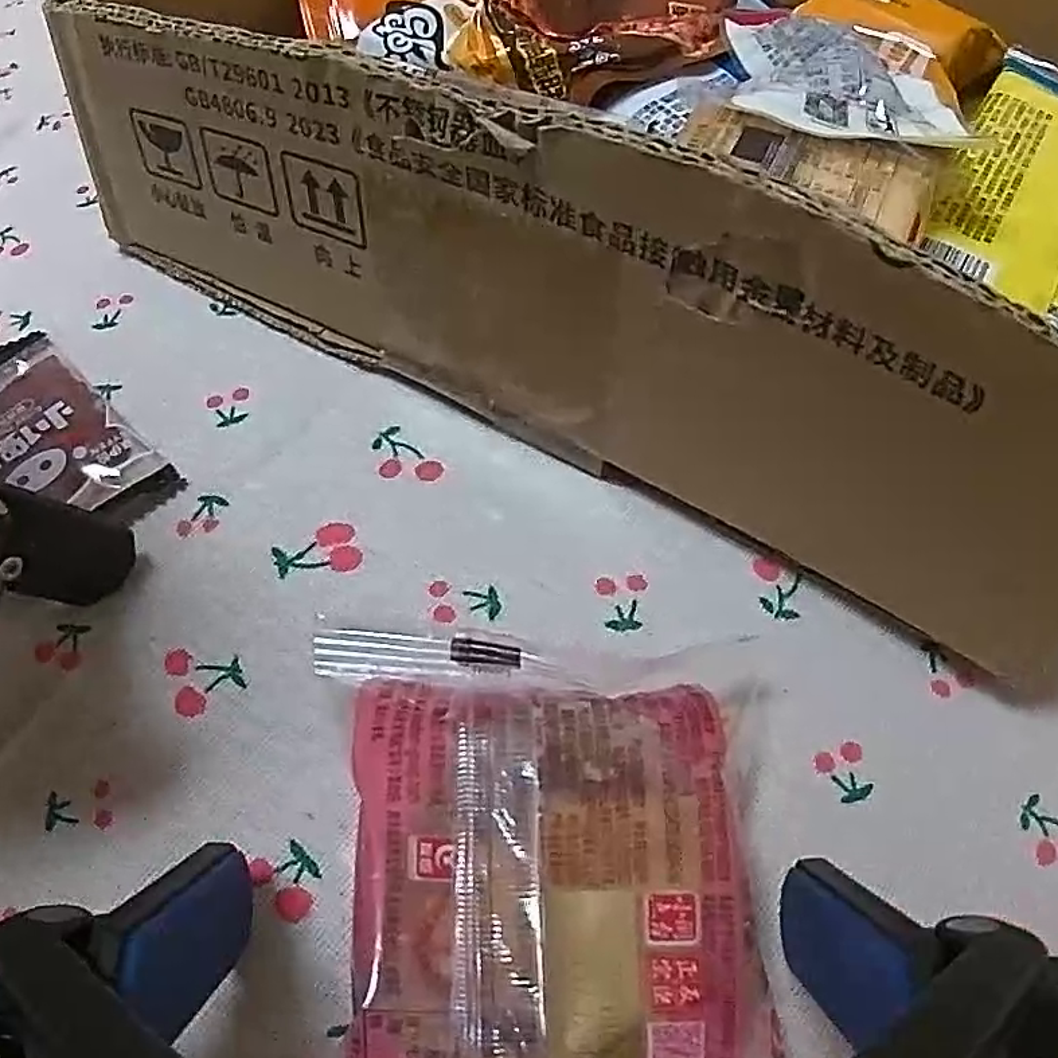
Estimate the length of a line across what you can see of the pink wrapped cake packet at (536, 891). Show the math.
True size ≈ 5.5 cm
Endpoints: (353, 888), (748, 896)
Size in the image = √((748 − 353)² + (896 − 888)²) = 395 px
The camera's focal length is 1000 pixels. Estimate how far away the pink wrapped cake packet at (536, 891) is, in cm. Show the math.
Distance from the camera = focal length × true size / size in the image = 1000 × 5.5 / 395 = 13.9 cm
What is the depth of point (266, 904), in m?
0.159
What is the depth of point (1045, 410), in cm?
12.8
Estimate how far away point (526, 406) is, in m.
0.198
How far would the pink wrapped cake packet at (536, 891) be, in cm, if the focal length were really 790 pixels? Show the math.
Distance from the camera = focal length × true size / size in the image = 790 × 5.5 / 395 = 11.0 cm
